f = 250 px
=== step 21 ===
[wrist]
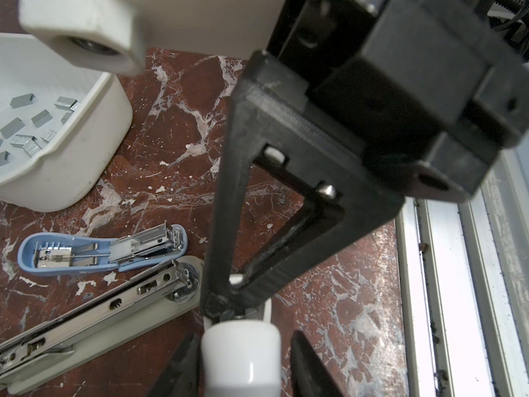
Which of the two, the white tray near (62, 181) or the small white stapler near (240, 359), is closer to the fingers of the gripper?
the small white stapler

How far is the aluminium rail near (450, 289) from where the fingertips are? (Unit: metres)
approx. 0.159 metres

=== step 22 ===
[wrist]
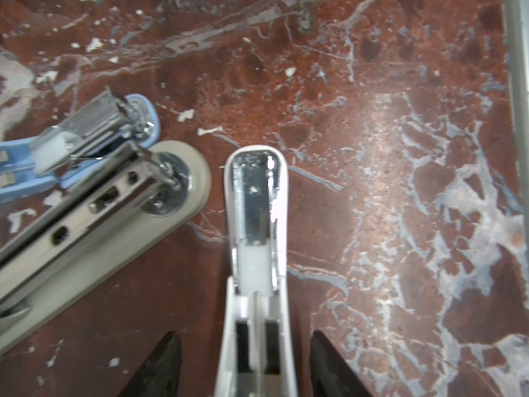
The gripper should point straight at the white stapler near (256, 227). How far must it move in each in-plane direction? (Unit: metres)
right 0.006 metres / up 0.027 metres

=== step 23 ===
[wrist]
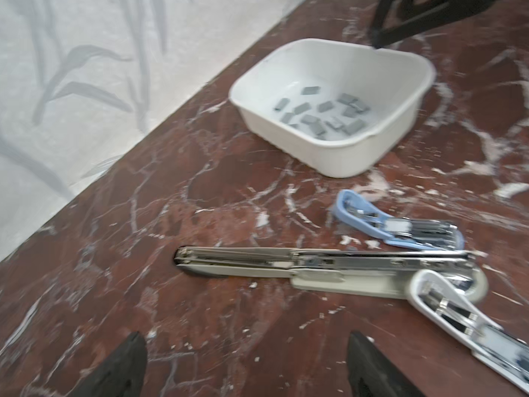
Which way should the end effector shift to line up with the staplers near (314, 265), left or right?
right

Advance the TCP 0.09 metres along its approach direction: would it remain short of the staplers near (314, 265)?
yep

